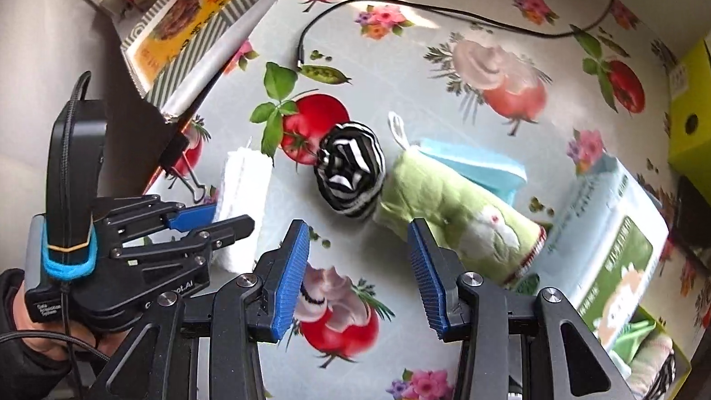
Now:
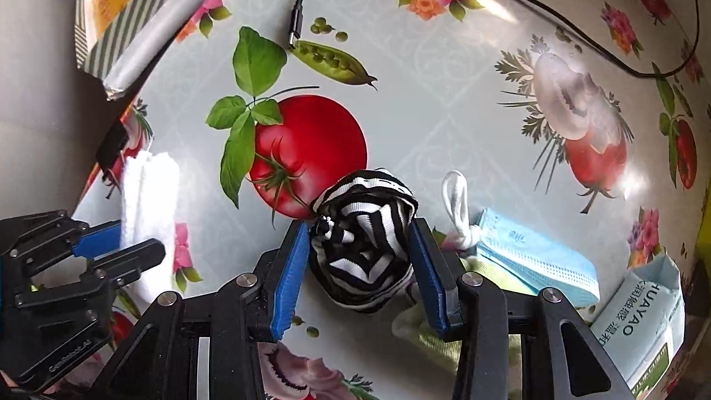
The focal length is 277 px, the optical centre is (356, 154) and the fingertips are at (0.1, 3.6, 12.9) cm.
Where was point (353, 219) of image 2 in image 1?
[336, 149]
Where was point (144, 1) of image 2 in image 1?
[191, 52]
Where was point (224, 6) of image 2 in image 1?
[254, 50]
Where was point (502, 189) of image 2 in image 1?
[440, 127]
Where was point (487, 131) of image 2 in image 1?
[422, 94]
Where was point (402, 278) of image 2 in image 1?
[373, 187]
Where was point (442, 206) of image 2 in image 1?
[392, 137]
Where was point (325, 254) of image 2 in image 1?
[326, 175]
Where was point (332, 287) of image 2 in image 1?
[332, 199]
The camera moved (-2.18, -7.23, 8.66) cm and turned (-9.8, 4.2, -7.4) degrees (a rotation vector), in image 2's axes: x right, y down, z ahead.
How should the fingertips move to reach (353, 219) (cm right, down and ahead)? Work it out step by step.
Match in image 1: (336, 149)
Lens distortion: small
With the camera's turn undone = (336, 149) rotated by (9.8, -4.2, 7.4) degrees = (319, 97)
Shift in y = 97 - 219 = -122 px
Pixels from centre = 97 - 154 = -57 px
Depth = (focal length * move down - pixels from centre * move ahead) / shift = (277 * (-7.23) - (-57) * 8.66) / (-122) = (-2002.71 - (-493.62)) / (-122) = -1509.09 / (-122) = 12.4 cm
Right of the camera = (x - centre x) * depth / focal length = (353 - 356) * 12.4 / 277 = -0.1 cm
Down from the camera = (y - centre y) * depth / focal length = (219 - 154) * 12.4 / 277 = 2.9 cm
Offset = (right, down, depth) - fingertips = (-0.1, 2.9, 12.4) - (0.1, 3.6, 12.9) = (-0.2, -0.7, -0.5) cm
Between the fingers? yes
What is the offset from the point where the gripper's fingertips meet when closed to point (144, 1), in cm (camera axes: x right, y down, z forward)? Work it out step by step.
Match in image 1: (191, 52)
Lens distortion: too large to triangulate
Estimated depth: about 16.3 cm
Right of the camera: about -18.9 cm
Down from the camera: about -13.7 cm
Offset = (right, down, depth) - fingertips = (-18.9, -13.7, 16.3) - (0.1, 3.6, 12.9) = (-19.0, -17.3, 3.4) cm
Between the fingers? no
